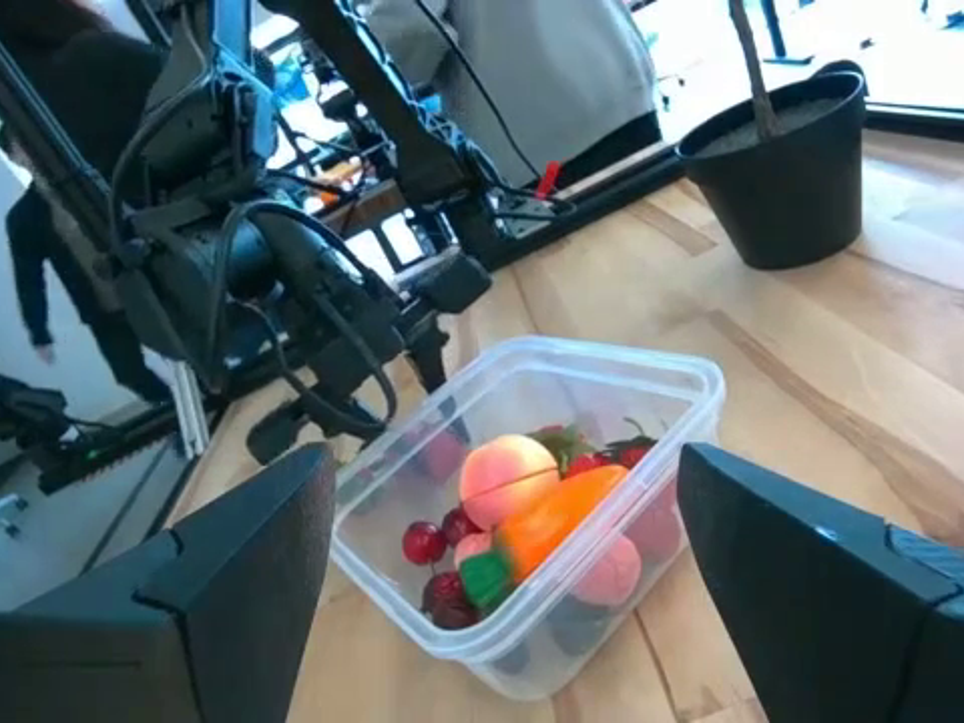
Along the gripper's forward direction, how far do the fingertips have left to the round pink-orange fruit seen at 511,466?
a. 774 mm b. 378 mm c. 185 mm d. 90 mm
c
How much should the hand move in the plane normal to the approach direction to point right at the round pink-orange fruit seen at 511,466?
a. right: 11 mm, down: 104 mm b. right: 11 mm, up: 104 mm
a
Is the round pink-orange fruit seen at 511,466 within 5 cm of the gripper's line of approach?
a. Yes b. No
b
